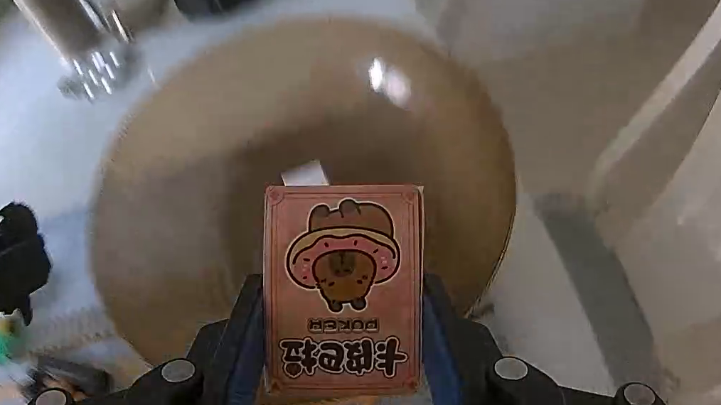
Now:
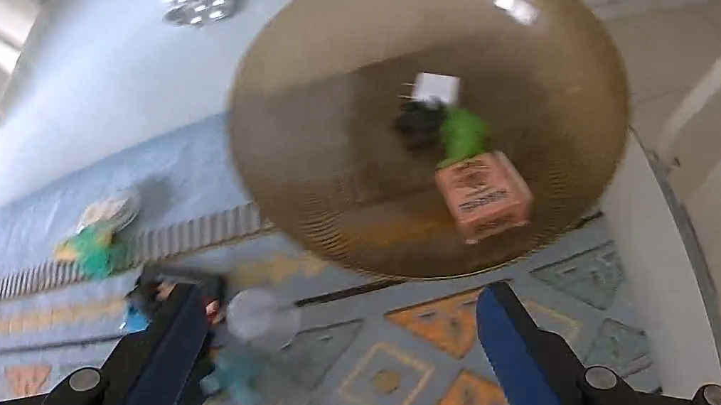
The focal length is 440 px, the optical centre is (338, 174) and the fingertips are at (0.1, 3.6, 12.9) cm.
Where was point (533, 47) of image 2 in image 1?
[411, 123]
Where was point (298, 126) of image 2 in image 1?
[165, 221]
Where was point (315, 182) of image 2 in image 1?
[184, 281]
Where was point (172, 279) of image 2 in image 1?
[59, 373]
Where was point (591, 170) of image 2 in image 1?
[474, 260]
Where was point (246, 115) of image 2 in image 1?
[109, 212]
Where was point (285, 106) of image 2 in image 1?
[150, 201]
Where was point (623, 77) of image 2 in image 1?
[508, 154]
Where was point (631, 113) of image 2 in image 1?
[517, 195]
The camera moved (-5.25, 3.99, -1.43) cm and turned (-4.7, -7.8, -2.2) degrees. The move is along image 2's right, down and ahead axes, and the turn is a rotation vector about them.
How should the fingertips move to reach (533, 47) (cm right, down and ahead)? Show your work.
Same point in image 1: (411, 123)
Lens distortion: too large to triangulate
Estimated depth ≈ 30.1 cm
Right of the camera ≈ 14.9 cm
Down from the camera ≈ -9.7 cm
Offset = (right, down, depth) - fingertips = (14.9, -9.7, 30.1) - (0.1, 3.6, 12.9) = (14.8, -13.3, 17.2) cm
Would closing now pinch that exact spot? no
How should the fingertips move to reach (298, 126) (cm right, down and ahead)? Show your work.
Same point in image 1: (165, 221)
Lens distortion: too large to triangulate
Estimated depth ≈ 32.8 cm
Right of the camera = (x - centre x) * depth / focal length = (298 - 338) * 32.8 / 440 = -3.0 cm
Down from the camera = (y - centre y) * depth / focal length = (126 - 174) * 32.8 / 440 = -3.6 cm
Offset = (right, down, depth) - fingertips = (-3.0, -3.6, 32.8) - (0.1, 3.6, 12.9) = (-3.1, -7.2, 19.9) cm
Would closing now pinch that exact spot? no
